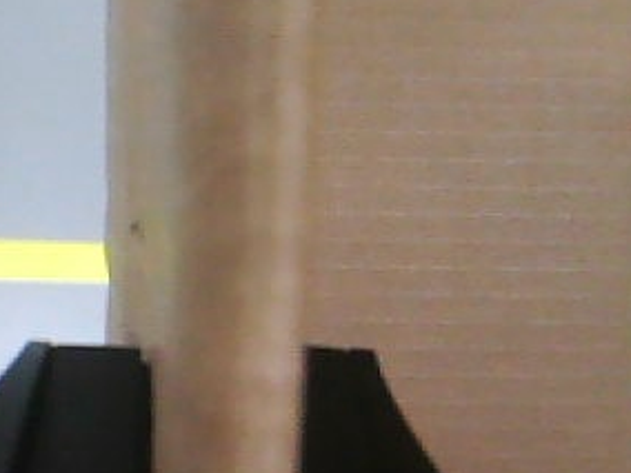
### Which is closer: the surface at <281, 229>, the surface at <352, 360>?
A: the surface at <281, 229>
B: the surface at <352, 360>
A

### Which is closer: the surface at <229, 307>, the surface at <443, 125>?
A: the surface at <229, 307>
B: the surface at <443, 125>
A

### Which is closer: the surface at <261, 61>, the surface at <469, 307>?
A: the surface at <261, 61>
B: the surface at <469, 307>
A

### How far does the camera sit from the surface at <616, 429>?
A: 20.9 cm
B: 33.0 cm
B

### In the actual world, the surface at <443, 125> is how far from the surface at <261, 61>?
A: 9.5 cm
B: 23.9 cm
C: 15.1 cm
B

